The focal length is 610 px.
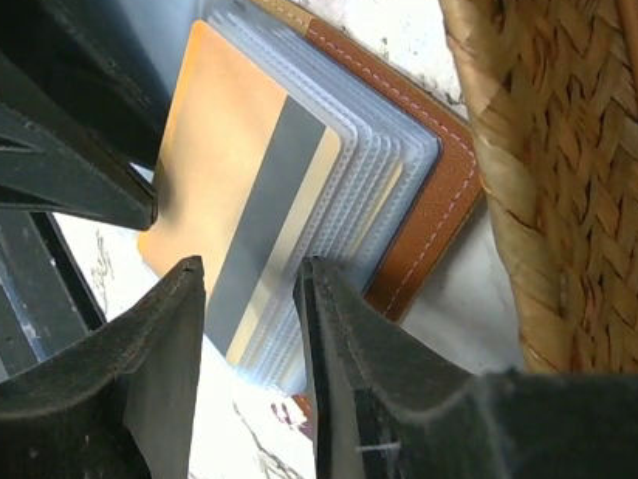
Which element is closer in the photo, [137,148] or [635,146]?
[635,146]

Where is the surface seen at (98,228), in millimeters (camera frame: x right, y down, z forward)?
(-92, -4, 247)

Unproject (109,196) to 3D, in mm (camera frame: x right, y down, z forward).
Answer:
(-58, -12, 163)

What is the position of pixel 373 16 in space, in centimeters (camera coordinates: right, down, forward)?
(1.2, -5.1, 13.5)

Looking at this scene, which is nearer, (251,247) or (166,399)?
(166,399)

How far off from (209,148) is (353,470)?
0.106 meters

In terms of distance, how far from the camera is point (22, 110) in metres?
0.141

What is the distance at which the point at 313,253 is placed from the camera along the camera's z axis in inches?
5.82

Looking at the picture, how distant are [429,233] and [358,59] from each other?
43 millimetres

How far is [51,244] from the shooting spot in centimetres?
29.2

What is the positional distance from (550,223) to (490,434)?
0.133ft

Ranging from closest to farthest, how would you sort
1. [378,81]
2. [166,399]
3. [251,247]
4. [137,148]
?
1. [166,399]
2. [378,81]
3. [251,247]
4. [137,148]

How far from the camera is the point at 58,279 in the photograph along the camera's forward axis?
0.292m

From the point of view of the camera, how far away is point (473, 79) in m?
0.062

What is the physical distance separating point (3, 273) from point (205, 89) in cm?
23.6

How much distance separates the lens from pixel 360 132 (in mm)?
129

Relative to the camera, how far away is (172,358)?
0.348 ft

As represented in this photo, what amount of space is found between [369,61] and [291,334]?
0.249 ft

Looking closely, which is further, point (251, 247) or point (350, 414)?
point (251, 247)

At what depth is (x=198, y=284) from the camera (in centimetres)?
13.4

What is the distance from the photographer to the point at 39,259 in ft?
0.979

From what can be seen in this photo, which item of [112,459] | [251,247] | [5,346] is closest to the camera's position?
[112,459]
